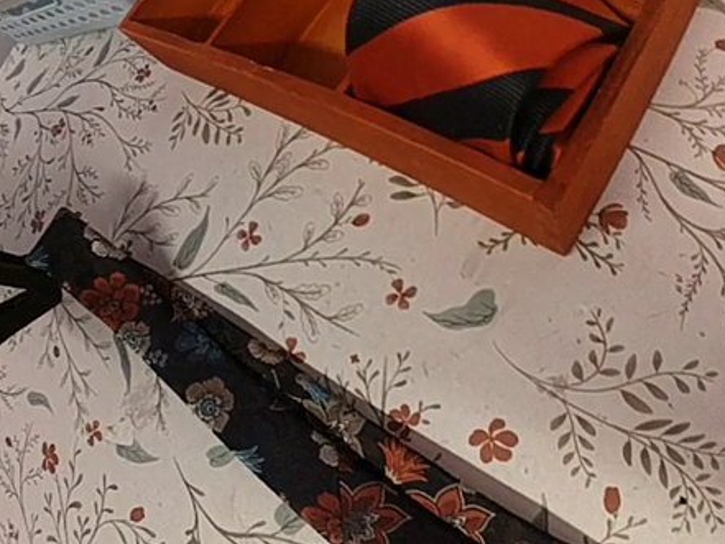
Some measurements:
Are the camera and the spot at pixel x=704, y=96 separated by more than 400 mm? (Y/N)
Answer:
N
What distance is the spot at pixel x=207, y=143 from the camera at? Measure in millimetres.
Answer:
Its depth is about 292 mm.
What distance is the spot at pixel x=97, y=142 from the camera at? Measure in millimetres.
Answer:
340 mm or so.
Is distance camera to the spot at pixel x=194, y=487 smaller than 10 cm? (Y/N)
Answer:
N
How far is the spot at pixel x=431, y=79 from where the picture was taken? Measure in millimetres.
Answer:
The depth is 151 mm.
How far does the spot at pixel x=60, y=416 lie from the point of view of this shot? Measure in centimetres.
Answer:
I'd estimate 28.8 cm.
